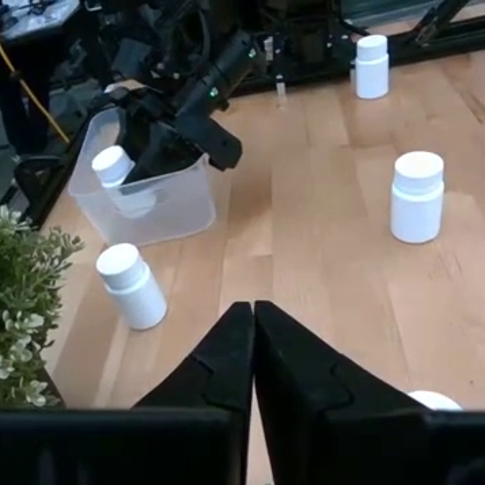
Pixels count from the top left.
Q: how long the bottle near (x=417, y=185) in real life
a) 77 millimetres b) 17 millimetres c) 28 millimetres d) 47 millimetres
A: a)
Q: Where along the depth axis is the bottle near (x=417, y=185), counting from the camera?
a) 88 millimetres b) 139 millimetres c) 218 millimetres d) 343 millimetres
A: d)
